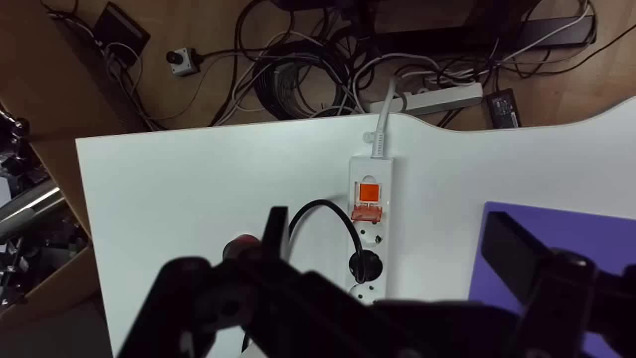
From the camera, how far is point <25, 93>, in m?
0.857
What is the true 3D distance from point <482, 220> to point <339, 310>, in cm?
39.1
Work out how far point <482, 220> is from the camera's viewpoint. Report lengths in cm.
42.8
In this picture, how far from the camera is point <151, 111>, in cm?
142.4
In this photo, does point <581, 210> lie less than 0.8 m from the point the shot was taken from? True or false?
True.
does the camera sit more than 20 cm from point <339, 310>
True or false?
False.
